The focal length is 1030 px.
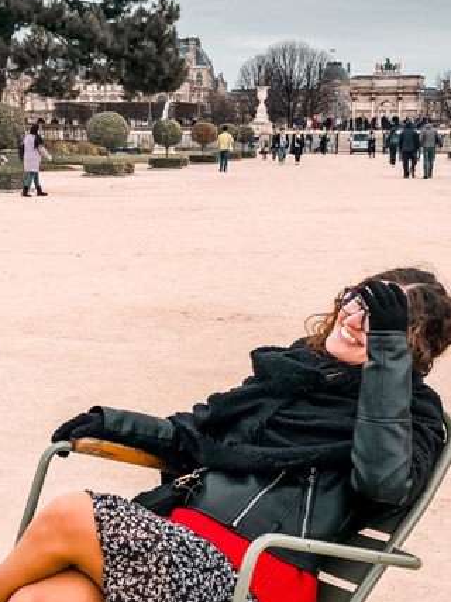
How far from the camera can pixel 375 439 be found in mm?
2317

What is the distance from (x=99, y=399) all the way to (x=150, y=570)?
3.57m

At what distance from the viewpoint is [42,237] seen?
1454cm

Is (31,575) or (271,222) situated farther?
(271,222)

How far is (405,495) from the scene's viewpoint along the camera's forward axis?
2.36 meters

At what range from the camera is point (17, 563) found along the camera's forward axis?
2239 mm

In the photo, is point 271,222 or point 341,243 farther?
point 271,222

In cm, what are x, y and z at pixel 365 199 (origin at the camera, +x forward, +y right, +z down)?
(2333, 312, -226)

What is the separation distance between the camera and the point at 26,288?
9.72 metres

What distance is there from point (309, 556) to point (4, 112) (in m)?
28.7

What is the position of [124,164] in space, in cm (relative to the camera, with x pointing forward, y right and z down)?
(3580, -350, -474)

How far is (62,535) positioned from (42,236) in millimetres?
12819

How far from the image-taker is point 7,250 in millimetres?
12893

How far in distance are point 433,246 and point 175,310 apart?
615 cm

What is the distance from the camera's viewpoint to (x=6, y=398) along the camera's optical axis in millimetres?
5823

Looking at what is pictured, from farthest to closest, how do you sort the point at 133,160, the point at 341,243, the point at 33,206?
1. the point at 133,160
2. the point at 33,206
3. the point at 341,243

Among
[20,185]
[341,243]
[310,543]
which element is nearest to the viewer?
[310,543]

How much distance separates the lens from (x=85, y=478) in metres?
4.57

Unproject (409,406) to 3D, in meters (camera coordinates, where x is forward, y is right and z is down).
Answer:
(2.41, 0.42, 0.24)

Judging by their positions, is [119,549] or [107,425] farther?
[107,425]

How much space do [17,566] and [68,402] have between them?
3.52m

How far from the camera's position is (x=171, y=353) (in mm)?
7008

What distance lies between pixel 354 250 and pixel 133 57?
28.6 metres
